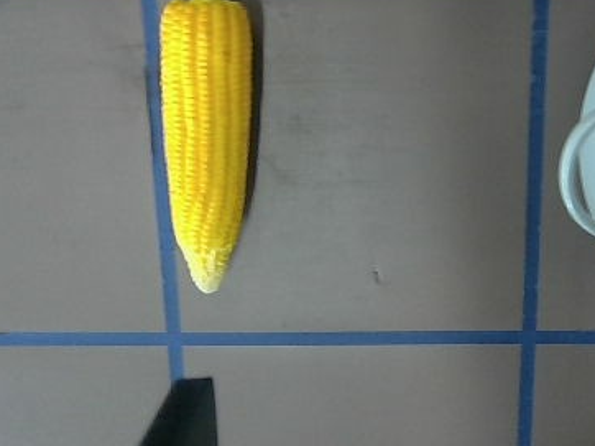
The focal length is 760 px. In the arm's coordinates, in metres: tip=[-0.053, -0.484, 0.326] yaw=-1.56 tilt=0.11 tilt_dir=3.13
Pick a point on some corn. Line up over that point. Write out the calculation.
Corn: at (204, 74)
Spot straight below the gripper: (403, 101)
Error right in the image: about -0.114 m
Error up in the image: about 0.025 m
Image right, in the arm's axes = (cos(yaw), sin(yaw)) = (cos(-1.56), sin(-1.56)) = (0.011, -1.000)
Image up, in the arm's axes = (-sin(yaw), cos(yaw)) = (1.000, 0.011)
Move = error right * image right + error up * image up = -0.114 * (0.011, -1.000) + 0.025 * (1.000, 0.011) = (0.024, 0.114) m
Target = tip + move = (-0.053, -0.484) + (0.024, 0.114) = (-0.029, -0.370) m
Length of the move = sqrt(0.024^2 + 0.114^2) = 0.116 m
Lined up before moving (within 0.02 m)? 0.116 >= 0.02, so no
